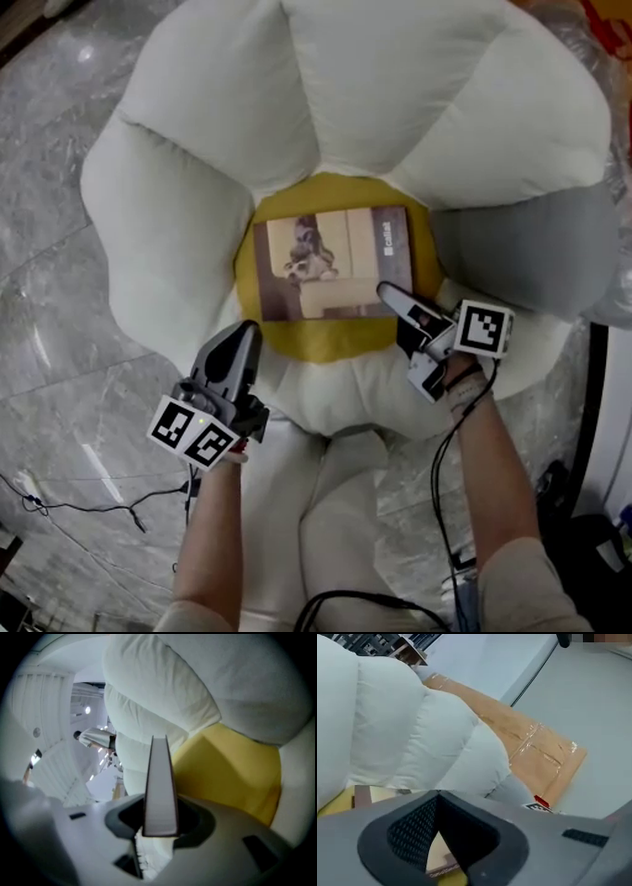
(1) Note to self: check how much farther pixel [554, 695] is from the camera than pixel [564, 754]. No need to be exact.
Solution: 350 millimetres.
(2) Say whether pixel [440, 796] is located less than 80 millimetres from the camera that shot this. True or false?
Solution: False.
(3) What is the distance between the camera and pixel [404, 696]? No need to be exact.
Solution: 277 millimetres.
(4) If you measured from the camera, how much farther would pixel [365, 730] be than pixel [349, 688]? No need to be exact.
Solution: 61 millimetres.
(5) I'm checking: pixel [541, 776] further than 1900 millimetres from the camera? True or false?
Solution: False.
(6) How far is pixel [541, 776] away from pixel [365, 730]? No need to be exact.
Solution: 987 millimetres.
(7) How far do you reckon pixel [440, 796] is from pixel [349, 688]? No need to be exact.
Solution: 231 millimetres.
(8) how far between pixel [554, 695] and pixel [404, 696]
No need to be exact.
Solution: 1488 millimetres.
